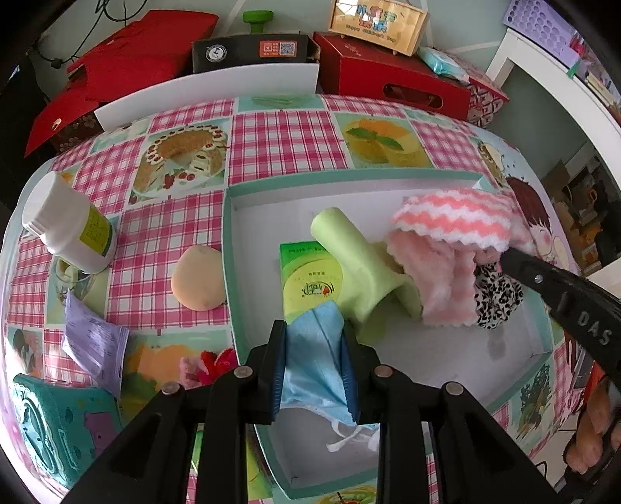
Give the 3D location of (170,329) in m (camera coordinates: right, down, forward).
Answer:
(-0.106, 0.048, 0.155)

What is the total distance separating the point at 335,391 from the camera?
10.2 centimetres

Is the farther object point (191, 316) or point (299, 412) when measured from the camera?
point (191, 316)

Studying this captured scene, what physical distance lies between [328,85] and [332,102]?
0.518 feet

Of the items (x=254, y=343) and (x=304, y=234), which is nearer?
(x=254, y=343)

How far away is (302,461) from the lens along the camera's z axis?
0.126 m

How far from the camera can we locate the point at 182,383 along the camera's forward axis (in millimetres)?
124

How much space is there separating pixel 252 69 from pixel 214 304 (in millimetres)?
339

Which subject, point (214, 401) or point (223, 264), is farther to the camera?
point (223, 264)

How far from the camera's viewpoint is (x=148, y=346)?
0.484 feet

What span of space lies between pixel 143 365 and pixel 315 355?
0.465 feet

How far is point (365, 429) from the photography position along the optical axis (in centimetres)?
13.8

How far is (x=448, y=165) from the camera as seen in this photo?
0.838 feet

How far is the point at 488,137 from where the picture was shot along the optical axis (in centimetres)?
31.4

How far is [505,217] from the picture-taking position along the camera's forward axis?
110 millimetres

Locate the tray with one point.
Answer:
(505, 382)

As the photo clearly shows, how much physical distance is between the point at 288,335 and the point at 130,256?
0.557 feet

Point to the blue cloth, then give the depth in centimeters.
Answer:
[310, 349], 10.6 centimeters

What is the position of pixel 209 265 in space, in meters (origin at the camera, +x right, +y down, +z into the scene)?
(-0.072, -0.001, 0.161)
